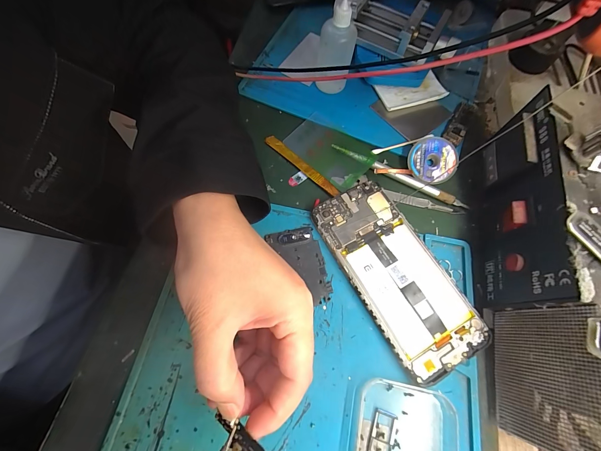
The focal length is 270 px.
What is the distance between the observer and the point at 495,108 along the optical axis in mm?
310

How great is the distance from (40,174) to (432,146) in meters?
0.339

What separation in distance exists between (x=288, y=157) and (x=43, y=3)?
0.669 ft

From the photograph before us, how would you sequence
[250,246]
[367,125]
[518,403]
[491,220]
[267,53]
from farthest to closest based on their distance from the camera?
1. [267,53]
2. [367,125]
3. [491,220]
4. [518,403]
5. [250,246]

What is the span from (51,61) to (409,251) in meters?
0.305

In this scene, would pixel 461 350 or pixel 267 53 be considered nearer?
pixel 461 350

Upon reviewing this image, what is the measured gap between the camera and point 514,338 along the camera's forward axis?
0.632ft

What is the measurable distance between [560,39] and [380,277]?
12.19 inches

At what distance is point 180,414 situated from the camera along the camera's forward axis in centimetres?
18.4

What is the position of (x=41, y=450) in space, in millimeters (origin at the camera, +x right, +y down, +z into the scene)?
(-168, 146, 173)

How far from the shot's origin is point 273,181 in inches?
10.26

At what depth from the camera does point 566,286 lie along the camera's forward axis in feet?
0.503

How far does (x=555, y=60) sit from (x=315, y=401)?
1.356 feet

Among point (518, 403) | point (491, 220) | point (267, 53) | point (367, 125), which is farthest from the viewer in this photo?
point (267, 53)

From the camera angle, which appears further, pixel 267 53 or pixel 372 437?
pixel 267 53

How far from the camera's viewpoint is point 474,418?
0.188m

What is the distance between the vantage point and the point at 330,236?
0.231m

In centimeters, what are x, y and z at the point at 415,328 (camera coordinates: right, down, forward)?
(8.7, 7.8, 20.1)

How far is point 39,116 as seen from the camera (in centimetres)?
19.2

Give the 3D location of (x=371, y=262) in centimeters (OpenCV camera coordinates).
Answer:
(5.9, 3.1, 22.2)

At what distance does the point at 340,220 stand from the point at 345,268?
0.142 feet

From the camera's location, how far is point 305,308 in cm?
15.3

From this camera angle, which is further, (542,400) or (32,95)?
(32,95)
